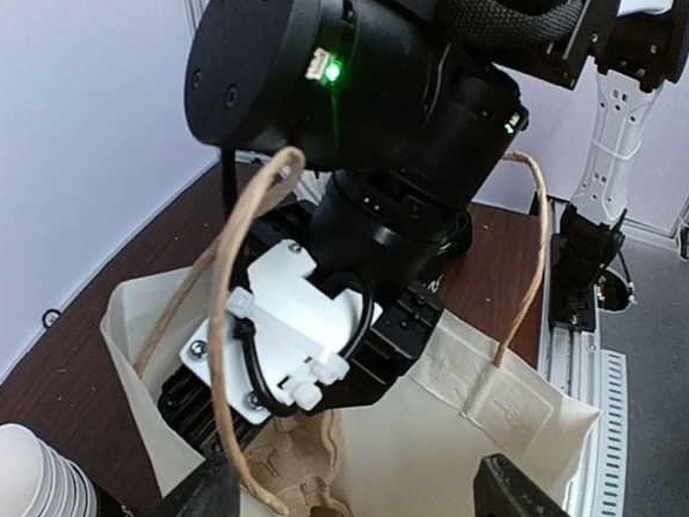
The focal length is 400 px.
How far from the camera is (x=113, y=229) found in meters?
0.666

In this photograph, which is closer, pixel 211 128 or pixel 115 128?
pixel 211 128

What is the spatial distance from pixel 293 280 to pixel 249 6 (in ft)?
0.331

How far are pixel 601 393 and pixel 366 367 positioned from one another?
39.4 cm

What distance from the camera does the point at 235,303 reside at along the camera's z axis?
0.130 metres

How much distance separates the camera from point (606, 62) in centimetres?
28.1

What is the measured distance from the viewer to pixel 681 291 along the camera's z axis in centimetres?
49.2

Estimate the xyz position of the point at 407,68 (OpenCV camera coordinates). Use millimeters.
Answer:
(16, -50, 96)

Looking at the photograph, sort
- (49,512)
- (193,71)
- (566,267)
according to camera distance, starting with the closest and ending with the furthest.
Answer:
1. (193,71)
2. (49,512)
3. (566,267)

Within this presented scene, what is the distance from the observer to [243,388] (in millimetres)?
123

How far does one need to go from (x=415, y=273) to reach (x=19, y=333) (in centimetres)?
66.8

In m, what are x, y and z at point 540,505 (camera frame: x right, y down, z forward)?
(0.038, 0.049, 0.061)

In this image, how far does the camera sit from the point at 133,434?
0.395m

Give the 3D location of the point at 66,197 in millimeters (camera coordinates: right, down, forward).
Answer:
(-470, -106, 553)

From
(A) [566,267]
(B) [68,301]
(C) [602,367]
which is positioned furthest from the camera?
(B) [68,301]

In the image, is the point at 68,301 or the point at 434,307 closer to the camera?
the point at 434,307

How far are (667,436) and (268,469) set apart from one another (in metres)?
0.454

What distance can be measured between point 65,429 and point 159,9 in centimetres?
74.1

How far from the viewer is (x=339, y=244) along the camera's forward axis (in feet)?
0.529

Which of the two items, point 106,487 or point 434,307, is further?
point 106,487

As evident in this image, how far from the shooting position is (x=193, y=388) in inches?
5.03

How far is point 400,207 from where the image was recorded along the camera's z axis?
0.480ft
